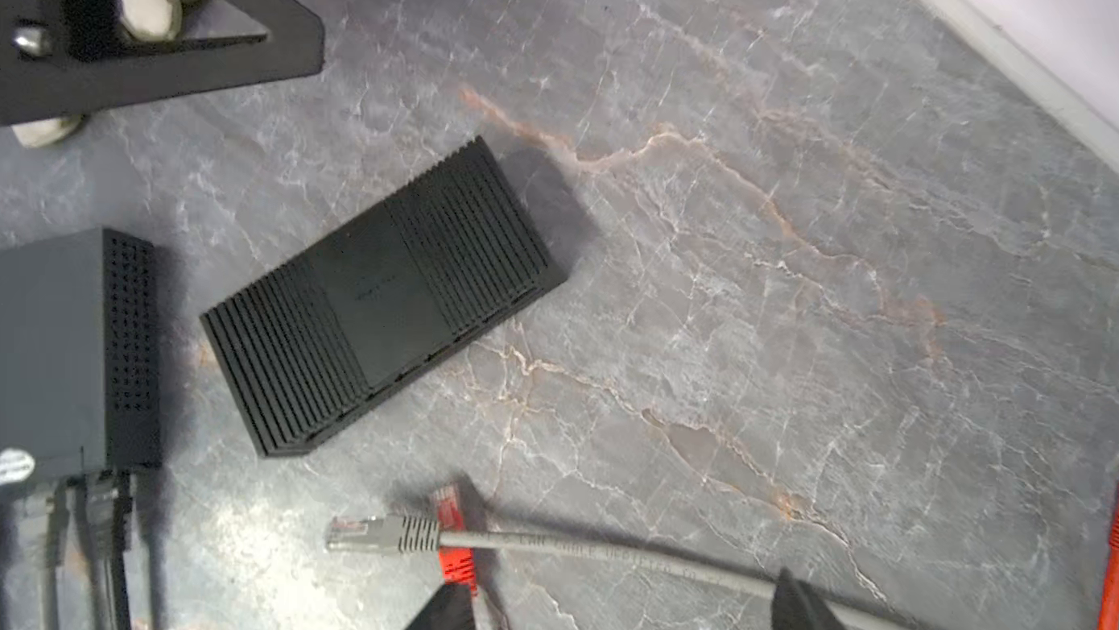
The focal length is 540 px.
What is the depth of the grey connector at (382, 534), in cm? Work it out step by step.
Real size ≈ 4.5 cm
Edge pixels: (325, 534), (439, 534)
Apparent size = 439 - 325 = 114 px
Distance from the camera = focal length · real size / apparent size = 540 · 4.5 / 114 = 21.3 cm
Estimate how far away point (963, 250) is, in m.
0.243
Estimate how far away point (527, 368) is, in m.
0.245
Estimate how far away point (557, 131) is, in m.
0.265
